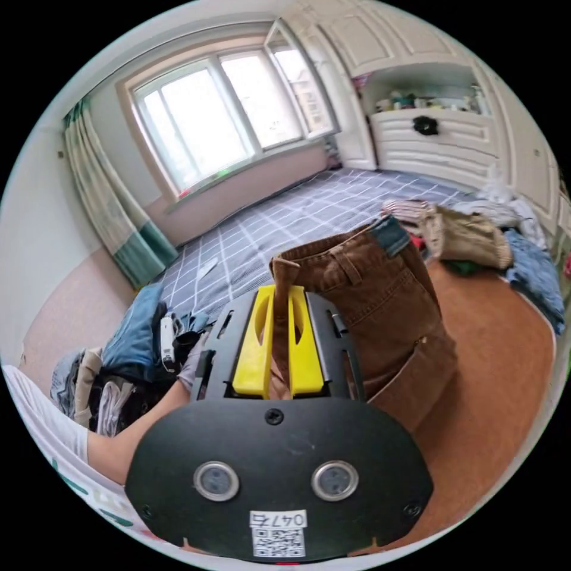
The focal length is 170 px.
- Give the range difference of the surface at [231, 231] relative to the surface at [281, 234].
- 0.38 m.
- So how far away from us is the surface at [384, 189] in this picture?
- 1.11 m.
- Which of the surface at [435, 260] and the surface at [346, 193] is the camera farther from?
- The surface at [346, 193].
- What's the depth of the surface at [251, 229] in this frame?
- 1.32 m.
